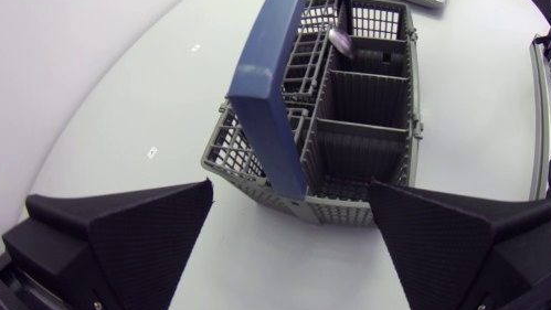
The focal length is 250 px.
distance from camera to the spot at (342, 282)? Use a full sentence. The range from the camera to the spot at (342, 282) is 225 mm.
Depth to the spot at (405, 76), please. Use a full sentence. From where the picture was taken, the spot at (405, 76) is about 195 mm away.
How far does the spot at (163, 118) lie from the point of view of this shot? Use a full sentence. The picture puts the spot at (163, 118) at a depth of 390 mm.
